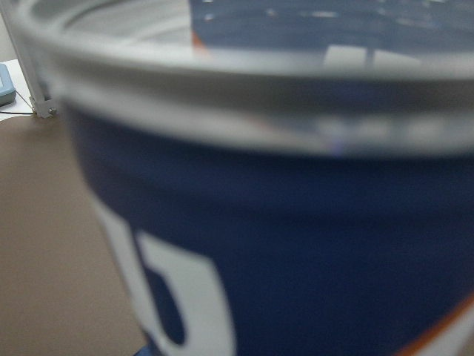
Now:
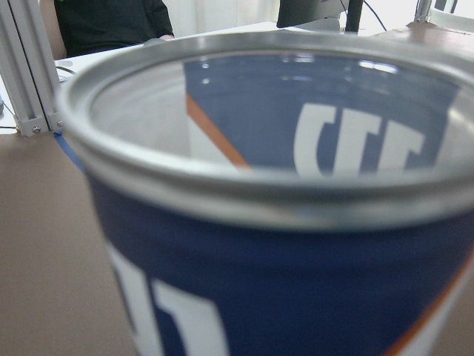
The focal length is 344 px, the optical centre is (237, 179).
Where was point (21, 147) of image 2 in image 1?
[38, 129]
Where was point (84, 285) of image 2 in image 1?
[106, 258]
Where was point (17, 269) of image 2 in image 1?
[39, 243]
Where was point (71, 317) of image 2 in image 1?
[95, 287]
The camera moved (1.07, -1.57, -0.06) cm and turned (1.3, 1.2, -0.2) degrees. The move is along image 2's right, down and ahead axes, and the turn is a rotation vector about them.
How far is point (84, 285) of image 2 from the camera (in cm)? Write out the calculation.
Match in image 1: (106, 258)
Lens distortion: small
Corrected for the turn = (106, 258) rotated by (-1.3, -1.2, 0.2) degrees = (97, 266)
Parallax in y = 266 − 285 = -19 px
Pixels from centre = 266 − 179 = 87 px
Depth = (focal length × move down − pixels from centre × move ahead) / parallax = (344 × (-1.57) − 87 × (-0.06)) / (-19) = (-540.08 − (-5.22)) / (-19) = -534.86 / (-19) = 28.2 cm
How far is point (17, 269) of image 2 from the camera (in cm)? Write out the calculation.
Match in image 1: (39, 243)
Lens distortion: small
Corrected for the turn = (39, 243) rotated by (-1.3, -1.2, 0.2) degrees = (28, 251)
Parallax in y = 251 − 269 = -18 px
Pixels from centre = 251 − 179 = 72 px
Depth = (focal length × move down − pixels from centre × move ahead) / parallax = (344 × (-1.57) − 72 × (-0.06)) / (-18) = (-540.08 − (-4.32)) / (-18) = -535.76 / (-18) = 29.8 cm
